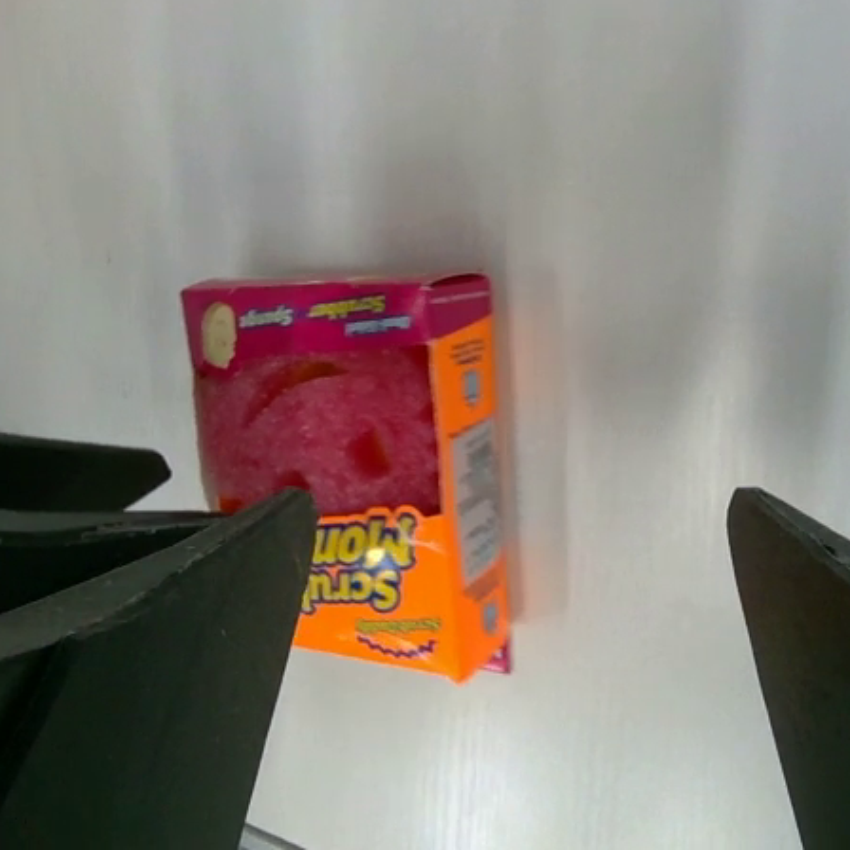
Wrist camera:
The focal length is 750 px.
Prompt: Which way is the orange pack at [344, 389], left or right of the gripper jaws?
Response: left

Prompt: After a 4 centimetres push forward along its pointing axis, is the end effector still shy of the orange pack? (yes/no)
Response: yes

